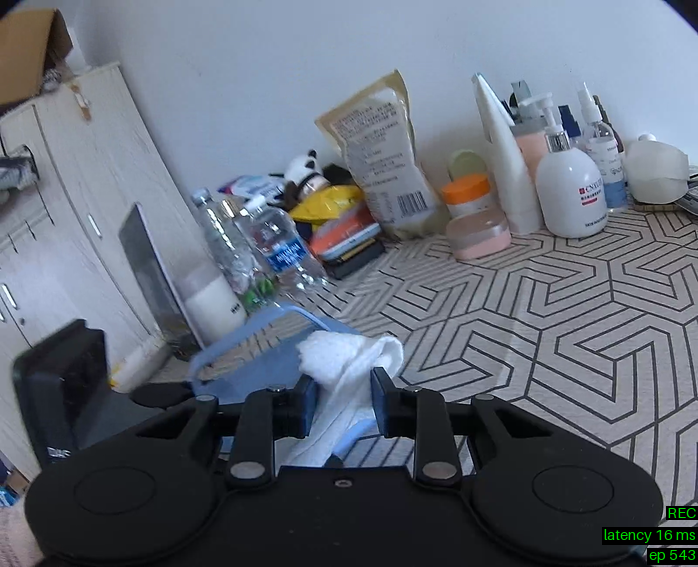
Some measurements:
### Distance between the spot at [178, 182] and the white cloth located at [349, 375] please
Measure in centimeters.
113.7

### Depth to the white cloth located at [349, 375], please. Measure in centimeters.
12.5

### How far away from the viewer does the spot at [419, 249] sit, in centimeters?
41.6

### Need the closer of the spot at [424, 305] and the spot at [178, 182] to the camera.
spot at [424, 305]

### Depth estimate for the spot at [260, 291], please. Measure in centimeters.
52.2

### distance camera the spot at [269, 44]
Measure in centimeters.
49.7

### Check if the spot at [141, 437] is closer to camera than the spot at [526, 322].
yep

